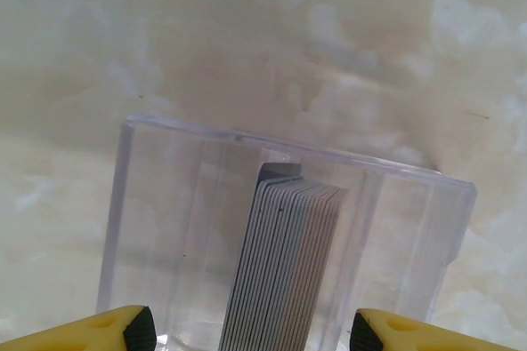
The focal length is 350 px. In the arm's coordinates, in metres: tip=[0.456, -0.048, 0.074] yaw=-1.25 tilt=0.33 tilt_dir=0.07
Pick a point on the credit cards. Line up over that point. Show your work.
Credit cards: at (281, 283)
Spot straight below the gripper: (251, 324)
Error right in the picture ≈ 0.007 m
Error up in the picture ≈ 0.014 m
Picture right, in the arm's axes = (cos(yaw), sin(yaw)) = (cos(-1.25), sin(-1.25)) = (0.315, -0.949)
Picture up, in the arm's axes = (-sin(yaw), cos(yaw)) = (0.949, 0.315)
Move = error right × picture right + error up × picture up = 0.007 × (0.315, -0.949) + 0.014 × (0.949, 0.315) = (0.015, -0.002) m
New position = tip + move = (0.456, -0.048) + (0.015, -0.002) = (0.471, -0.050) m
Length of the move = √(0.015² + (-0.002)²) = 0.015 m
Lined up before moving (within 0.02 m)? 0.015 < 0.02, so yes
